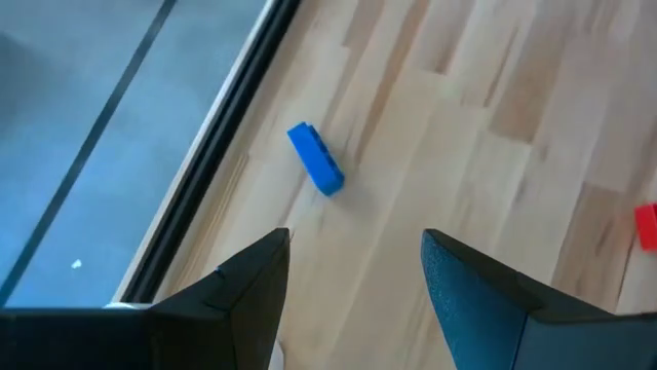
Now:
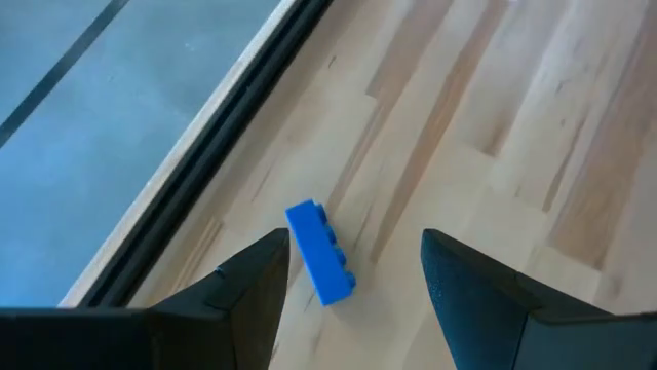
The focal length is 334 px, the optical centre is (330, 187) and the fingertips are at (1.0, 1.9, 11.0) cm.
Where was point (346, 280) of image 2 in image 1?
[336, 176]
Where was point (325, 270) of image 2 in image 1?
[321, 172]
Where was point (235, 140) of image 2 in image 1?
[250, 100]
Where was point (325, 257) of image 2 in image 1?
[320, 162]
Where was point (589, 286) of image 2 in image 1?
[523, 156]
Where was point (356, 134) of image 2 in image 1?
[337, 75]
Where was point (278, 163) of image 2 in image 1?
[283, 108]
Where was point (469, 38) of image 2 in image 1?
out of view
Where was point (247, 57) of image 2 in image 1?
[248, 42]
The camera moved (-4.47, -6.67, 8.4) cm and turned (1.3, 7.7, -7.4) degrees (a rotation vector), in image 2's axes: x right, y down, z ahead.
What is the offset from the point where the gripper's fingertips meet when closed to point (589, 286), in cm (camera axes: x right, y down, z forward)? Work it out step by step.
In image 1: (523, 156)
Lens distortion: small
Corrected for the turn = (523, 156) rotated by (-1.3, -7.7, 7.4) degrees = (469, 186)
Parallax in x = 469 - 589 = -120 px
Pixels from centre = 469 - 330 = 139 px
Depth = (focal length × move right - pixels from centre × move ahead) / parallax = (334 × (-4.47) - 139 × 8.4) / (-120) = (-1492.98 - 1167.6) / (-120) = -2660.58 / (-120) = 22.2 cm
Right of the camera ≈ 17.5 cm
Down from the camera ≈ 6.6 cm
Offset = (right, down, depth) - fingertips = (17.5, 6.6, 22.2) - (1.0, 1.9, 11.0) = (16.5, 4.7, 11.2) cm
Between the fingers? no
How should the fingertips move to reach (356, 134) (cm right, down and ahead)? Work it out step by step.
In image 1: (337, 75)
Lens distortion: small
Corrected for the turn = (337, 75) rotated by (-1.3, -7.7, 7.4) degrees = (306, 82)
Parallax in y = 82 - 134 = -52 px
Pixels from centre = 82 - 187 = -105 px
Depth = (focal length × move down - pixels from centre × move ahead) / parallax = (334 × (-6.67) - (-105) × 8.4) / (-52) = (-2227.78 - (-882)) / (-52) = -1345.78 / (-52) = 25.9 cm
Right of the camera = (x - centre x) × depth / focal length = (356 - 330) × 25.9 / 334 = 2.0 cm
Down from the camera = (y - centre y) × depth / focal length = (134 - 187) × 25.9 / 334 = -4.1 cm
Offset = (right, down, depth) - fingertips = (2.0, -4.1, 25.9) - (1.0, 1.9, 11.0) = (1.0, -6.0, 14.9) cm
Between the fingers? no
